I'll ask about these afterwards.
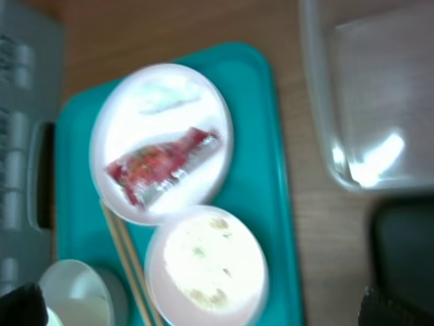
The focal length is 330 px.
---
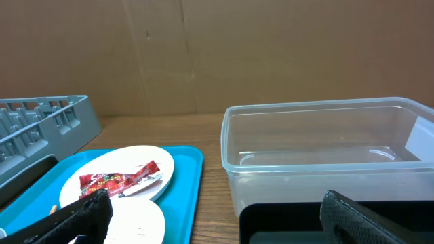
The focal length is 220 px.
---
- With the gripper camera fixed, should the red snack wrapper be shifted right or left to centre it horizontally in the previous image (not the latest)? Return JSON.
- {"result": "right"}
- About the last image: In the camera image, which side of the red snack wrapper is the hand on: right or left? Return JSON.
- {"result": "right"}
